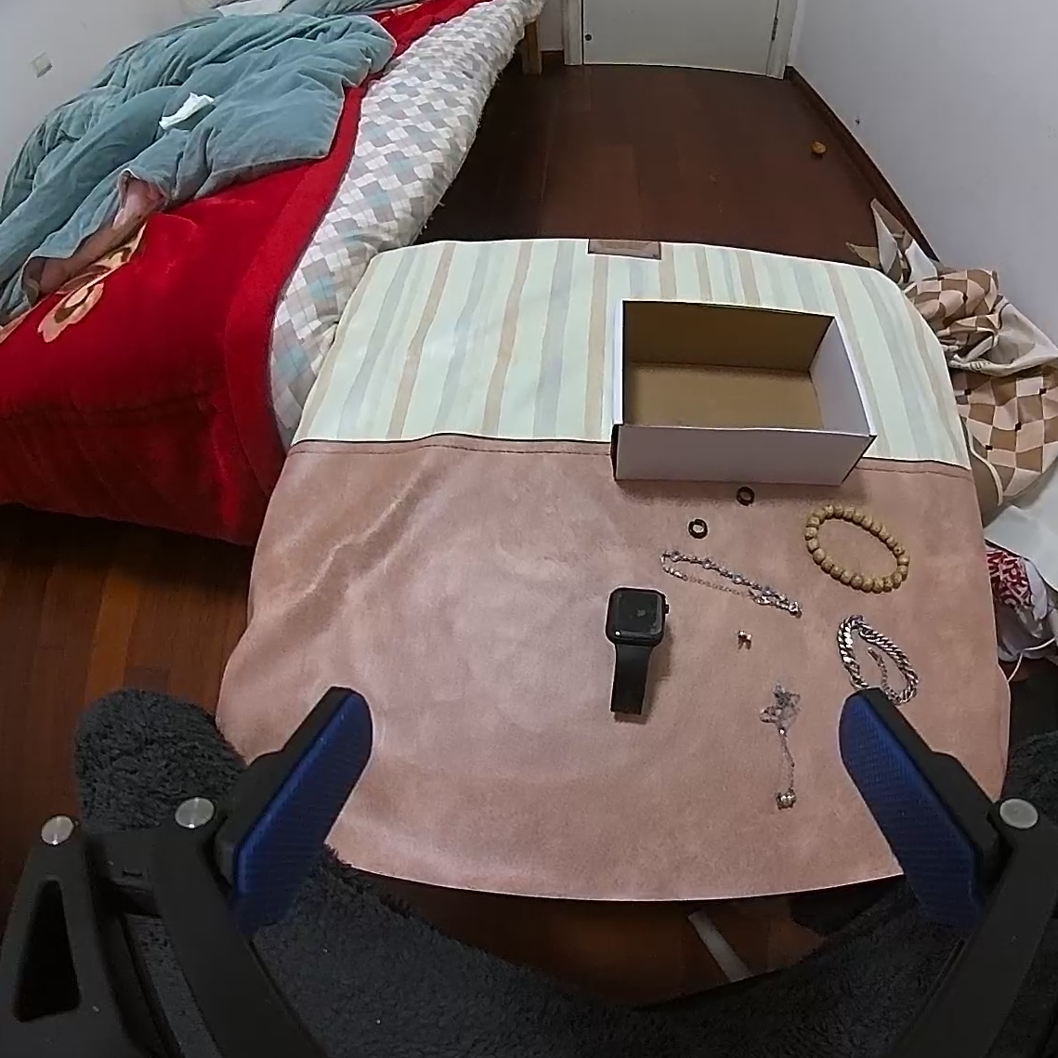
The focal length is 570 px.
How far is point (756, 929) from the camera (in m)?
0.613
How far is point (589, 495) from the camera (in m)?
0.406
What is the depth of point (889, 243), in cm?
87.7
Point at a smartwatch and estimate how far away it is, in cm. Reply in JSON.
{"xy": [635, 638], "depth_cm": 31.4}
